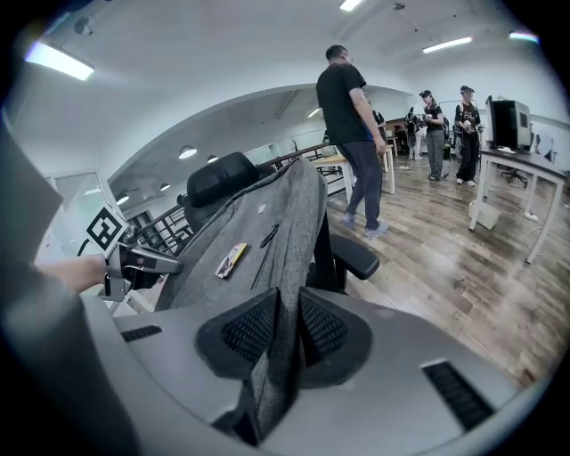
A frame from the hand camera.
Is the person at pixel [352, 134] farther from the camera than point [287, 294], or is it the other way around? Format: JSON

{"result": "person at pixel [352, 134]"}

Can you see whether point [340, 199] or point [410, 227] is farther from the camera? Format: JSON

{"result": "point [340, 199]"}

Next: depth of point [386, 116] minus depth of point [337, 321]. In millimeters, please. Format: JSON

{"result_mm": 3220}

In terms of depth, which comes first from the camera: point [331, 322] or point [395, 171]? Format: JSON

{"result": "point [331, 322]"}

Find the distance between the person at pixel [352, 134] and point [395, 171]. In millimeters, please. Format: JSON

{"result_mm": 2793}

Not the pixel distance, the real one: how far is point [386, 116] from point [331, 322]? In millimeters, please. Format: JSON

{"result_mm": 6100}

